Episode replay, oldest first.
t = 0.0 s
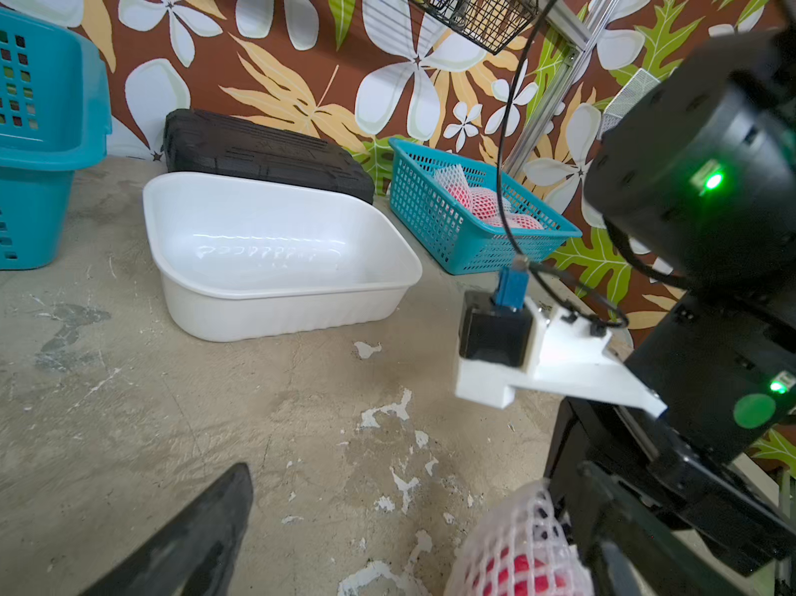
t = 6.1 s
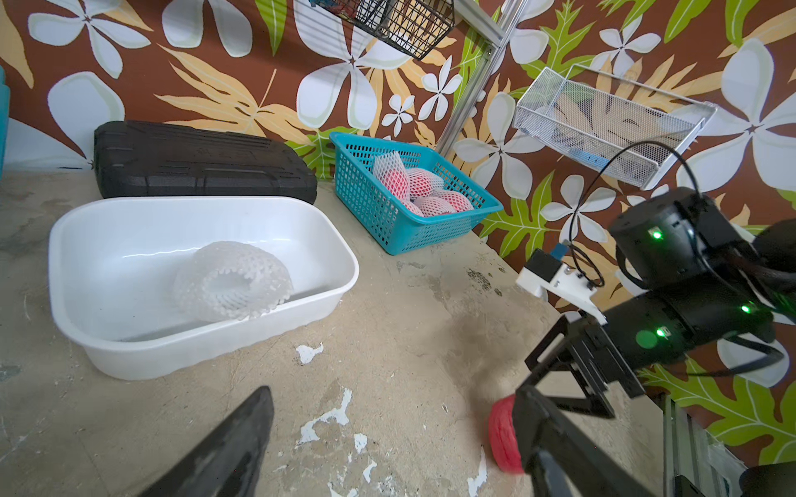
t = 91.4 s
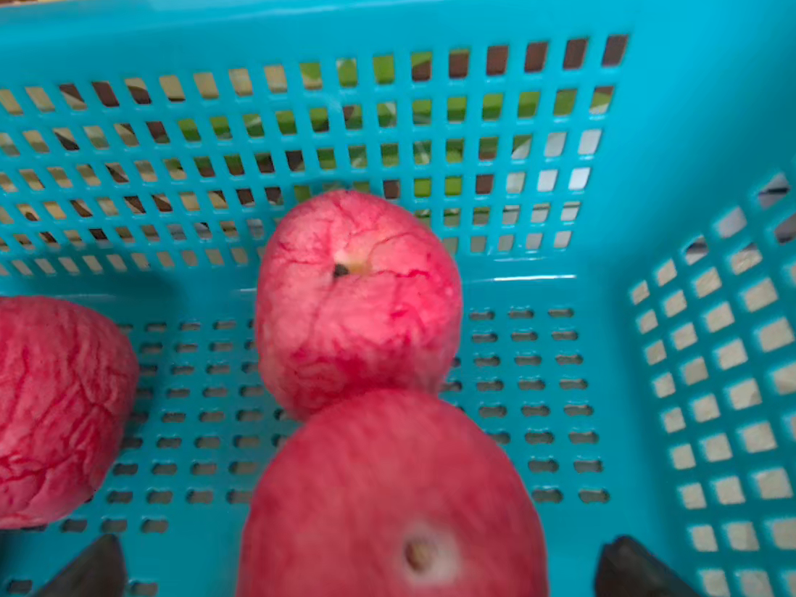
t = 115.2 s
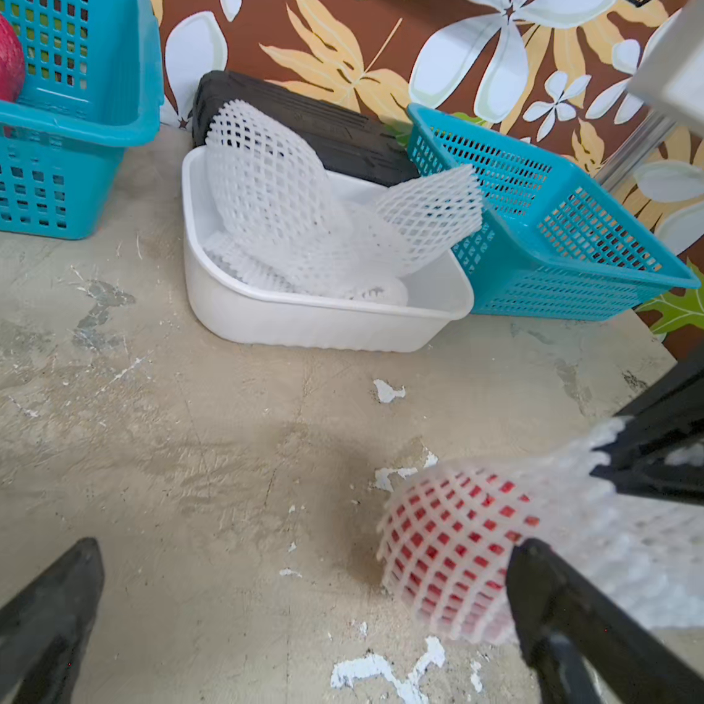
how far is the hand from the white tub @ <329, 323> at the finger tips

21.0 centimetres in a straight line.

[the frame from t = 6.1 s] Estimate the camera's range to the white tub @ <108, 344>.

It's roughly 17.8 centimetres from the lens.

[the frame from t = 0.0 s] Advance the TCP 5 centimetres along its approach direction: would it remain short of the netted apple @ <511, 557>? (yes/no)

No.

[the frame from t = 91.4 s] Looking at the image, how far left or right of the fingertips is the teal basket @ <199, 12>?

Estimate: 4.4 centimetres left.

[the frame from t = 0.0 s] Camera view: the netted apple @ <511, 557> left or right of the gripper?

Confirmed: right.

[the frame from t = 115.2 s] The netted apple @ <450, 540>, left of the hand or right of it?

From what I can see, right.

